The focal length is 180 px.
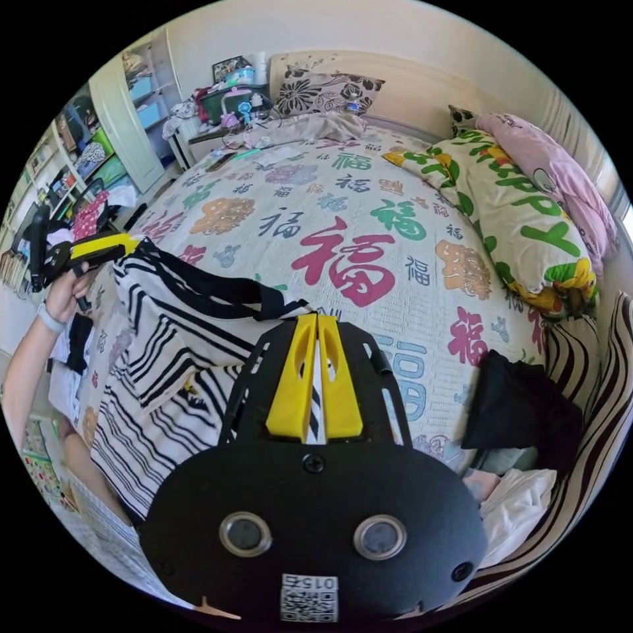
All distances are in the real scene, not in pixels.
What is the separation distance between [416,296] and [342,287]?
166 millimetres

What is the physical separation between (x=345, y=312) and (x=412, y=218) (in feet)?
1.272

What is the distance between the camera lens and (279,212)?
476 millimetres

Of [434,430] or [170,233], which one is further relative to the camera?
[170,233]

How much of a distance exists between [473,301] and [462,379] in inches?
8.15

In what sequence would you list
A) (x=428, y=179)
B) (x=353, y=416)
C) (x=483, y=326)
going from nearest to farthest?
(x=353, y=416) → (x=483, y=326) → (x=428, y=179)

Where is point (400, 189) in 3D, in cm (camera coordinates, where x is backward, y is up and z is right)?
(-52.9, 45.1, 29.6)

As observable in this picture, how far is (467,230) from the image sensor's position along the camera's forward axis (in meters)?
0.471

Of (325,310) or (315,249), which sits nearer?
(325,310)

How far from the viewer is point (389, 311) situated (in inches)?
13.90

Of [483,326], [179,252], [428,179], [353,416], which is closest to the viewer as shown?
[353,416]

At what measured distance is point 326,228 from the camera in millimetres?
442

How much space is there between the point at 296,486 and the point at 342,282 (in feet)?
1.197

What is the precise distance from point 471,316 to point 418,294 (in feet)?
0.521

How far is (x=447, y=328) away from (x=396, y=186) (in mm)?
533

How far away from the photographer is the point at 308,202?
19.36 inches

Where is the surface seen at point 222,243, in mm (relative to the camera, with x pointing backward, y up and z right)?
(-435, 193, -249)

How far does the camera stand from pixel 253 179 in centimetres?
57.1

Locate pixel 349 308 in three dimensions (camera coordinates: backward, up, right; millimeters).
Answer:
(-355, 17, 64)

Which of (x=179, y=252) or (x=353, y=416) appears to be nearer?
(x=353, y=416)

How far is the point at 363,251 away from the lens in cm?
41.1

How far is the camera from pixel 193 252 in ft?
1.421

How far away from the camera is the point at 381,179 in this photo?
551 mm
